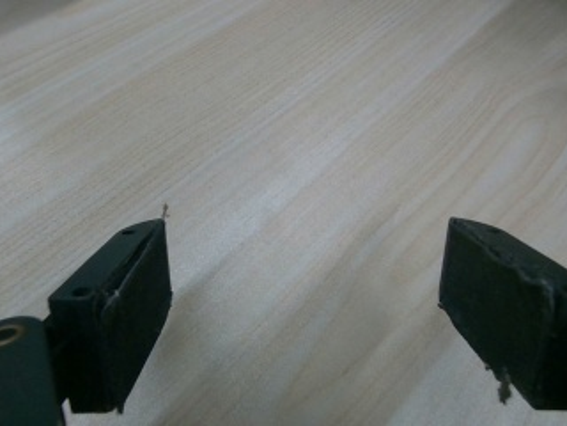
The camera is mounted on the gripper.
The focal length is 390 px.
### What's the extra depth of the spot at pixel (426, 304) beyond the spot at pixel (557, 327)? Answer in millimetres.
60 mm

### Looking at this photo, what's the depth of the spot at pixel (348, 343)? Answer in millimetres.
115 mm

### Does the spot at pixel (209, 86) fall at a range of less than 90 mm from the camera? Answer yes or no.
no

### Range to the spot at pixel (252, 169)? Answer in millimetres.
139 mm

